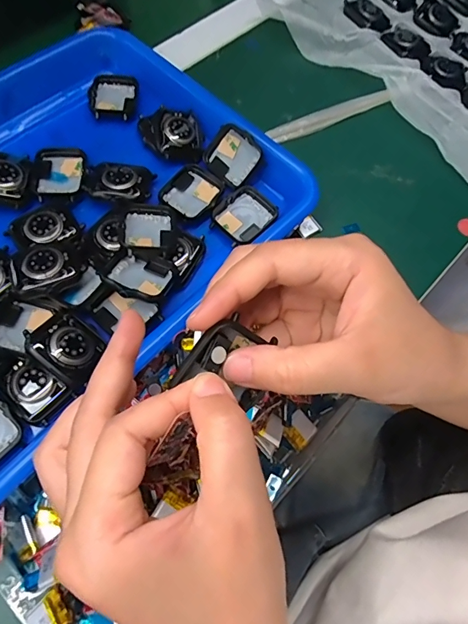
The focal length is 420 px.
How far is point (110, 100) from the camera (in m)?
0.339
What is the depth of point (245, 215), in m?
0.305
